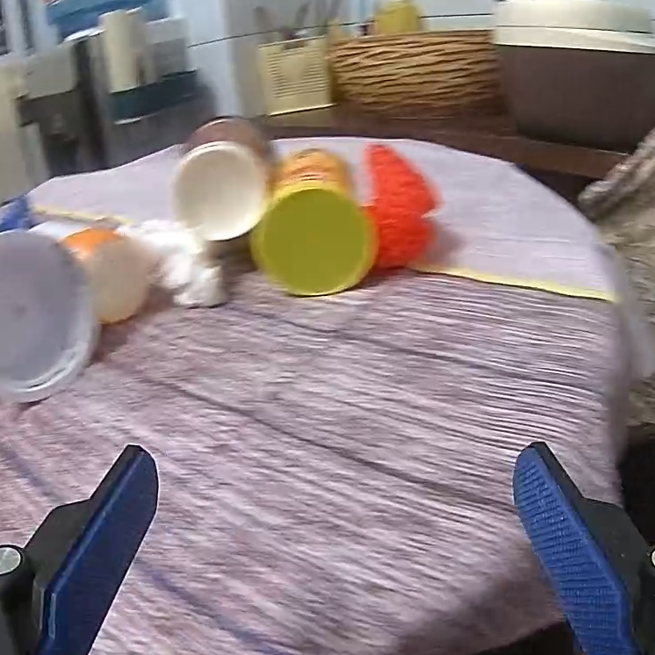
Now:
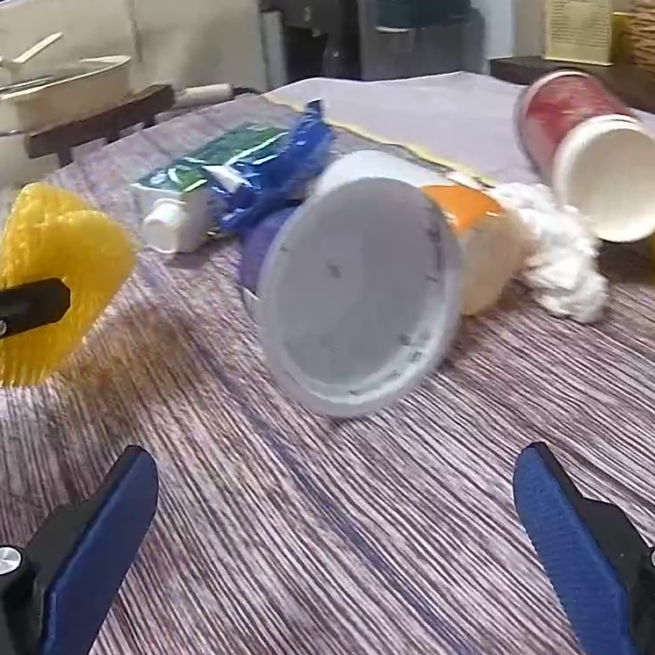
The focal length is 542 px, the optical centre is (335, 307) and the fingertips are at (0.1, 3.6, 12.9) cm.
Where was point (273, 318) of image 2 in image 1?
out of view
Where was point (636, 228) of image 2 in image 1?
[241, 225]
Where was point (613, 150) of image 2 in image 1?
[207, 169]
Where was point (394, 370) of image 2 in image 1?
[60, 367]
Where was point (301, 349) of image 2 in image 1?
out of view
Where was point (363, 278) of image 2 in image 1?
[39, 311]
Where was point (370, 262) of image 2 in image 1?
[38, 299]
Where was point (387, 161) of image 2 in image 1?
[51, 226]
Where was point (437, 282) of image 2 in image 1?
[75, 299]
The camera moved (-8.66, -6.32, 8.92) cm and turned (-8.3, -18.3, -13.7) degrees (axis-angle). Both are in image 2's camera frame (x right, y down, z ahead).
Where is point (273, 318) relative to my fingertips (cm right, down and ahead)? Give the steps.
Same point in image 1: out of view, so can't triangulate
Depth ~ 19.0 cm
Right of the camera = (x - centre x) * depth / focal length = (273 - 335) * 19.0 / 542 = -2.2 cm
Down from the camera = (y - centre y) * depth / focal length = (318 - 307) * 19.0 / 542 = 0.4 cm
Offset = (right, down, depth) - fingertips = (-2.2, 0.4, 19.0) - (0.1, 3.6, 12.9) = (-2.3, -3.2, 6.1) cm
Would closing now pinch that exact spot? no
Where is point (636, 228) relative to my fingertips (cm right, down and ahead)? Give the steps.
Same point in image 1: (241, 225)
Lens distortion: too large to triangulate
Depth ~ 24.7 cm
Right of the camera ~ 15.6 cm
Down from the camera ~ -4.1 cm
Offset = (right, down, depth) - fingertips = (15.6, -4.1, 24.7) - (0.1, 3.6, 12.9) = (15.5, -7.7, 11.8) cm
Would closing now pinch that exact spot? no
